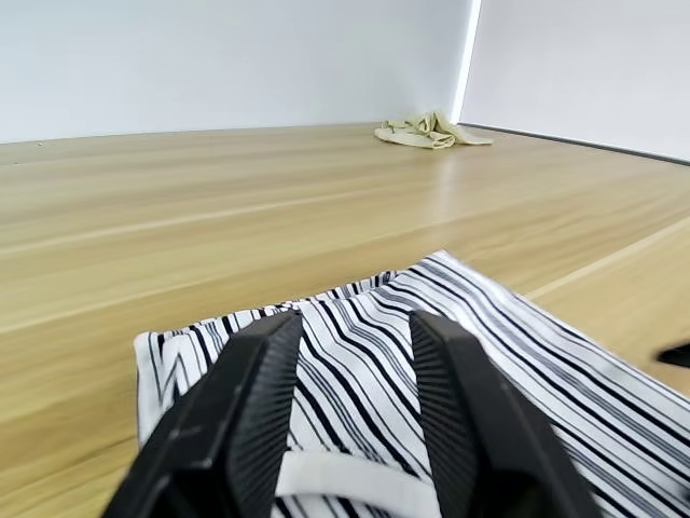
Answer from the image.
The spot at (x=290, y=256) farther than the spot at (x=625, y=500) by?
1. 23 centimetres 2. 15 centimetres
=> 2
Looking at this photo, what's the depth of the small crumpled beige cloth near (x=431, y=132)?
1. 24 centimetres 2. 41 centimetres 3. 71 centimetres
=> 3
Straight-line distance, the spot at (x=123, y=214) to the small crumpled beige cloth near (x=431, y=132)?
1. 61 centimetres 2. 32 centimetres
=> 1
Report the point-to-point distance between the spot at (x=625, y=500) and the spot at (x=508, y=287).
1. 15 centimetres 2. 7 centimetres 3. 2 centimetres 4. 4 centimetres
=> 1
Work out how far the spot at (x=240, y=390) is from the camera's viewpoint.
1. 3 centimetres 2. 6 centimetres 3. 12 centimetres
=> 2
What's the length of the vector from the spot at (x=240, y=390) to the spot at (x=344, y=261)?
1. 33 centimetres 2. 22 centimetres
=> 2
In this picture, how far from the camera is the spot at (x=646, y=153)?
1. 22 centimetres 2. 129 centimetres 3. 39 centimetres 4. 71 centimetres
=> 4
